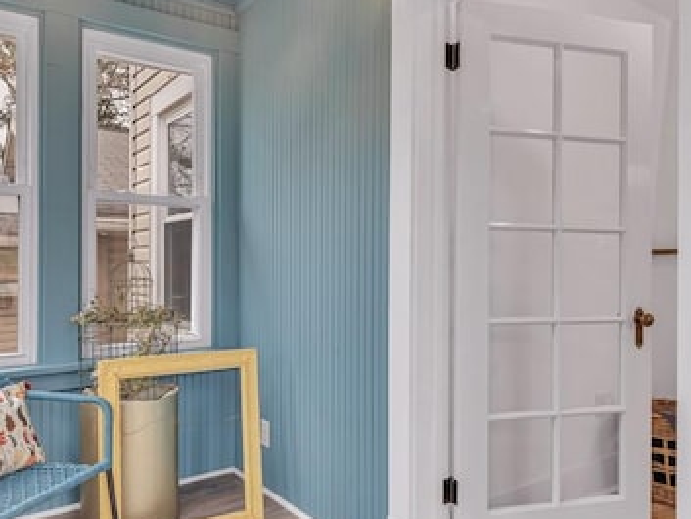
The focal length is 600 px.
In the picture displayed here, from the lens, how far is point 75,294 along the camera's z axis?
2.67 meters

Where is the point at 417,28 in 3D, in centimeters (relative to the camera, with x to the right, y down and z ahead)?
(24, -76, 203)

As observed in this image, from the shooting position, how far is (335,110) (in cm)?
242

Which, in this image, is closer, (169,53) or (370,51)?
(370,51)

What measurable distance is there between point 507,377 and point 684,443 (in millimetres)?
835

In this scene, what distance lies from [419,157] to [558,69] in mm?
627

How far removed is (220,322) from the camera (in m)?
3.08

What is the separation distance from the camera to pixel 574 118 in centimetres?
221

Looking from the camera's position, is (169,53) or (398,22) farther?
(169,53)

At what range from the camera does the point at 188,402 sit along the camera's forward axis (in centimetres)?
295

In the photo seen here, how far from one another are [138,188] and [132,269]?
39cm

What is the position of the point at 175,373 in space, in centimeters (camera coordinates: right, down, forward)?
(-73, 48, 254)

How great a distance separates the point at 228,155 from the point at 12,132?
3.23 ft

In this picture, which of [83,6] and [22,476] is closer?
[22,476]

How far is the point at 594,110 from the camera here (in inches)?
87.9

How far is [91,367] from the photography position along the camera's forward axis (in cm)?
270

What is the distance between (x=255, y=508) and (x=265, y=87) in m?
1.91

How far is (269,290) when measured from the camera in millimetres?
2872

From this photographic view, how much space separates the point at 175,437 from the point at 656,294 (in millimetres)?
2617

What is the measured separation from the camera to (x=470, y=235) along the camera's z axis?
6.75 ft

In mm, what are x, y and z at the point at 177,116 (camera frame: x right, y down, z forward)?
(-860, -725, 3075)
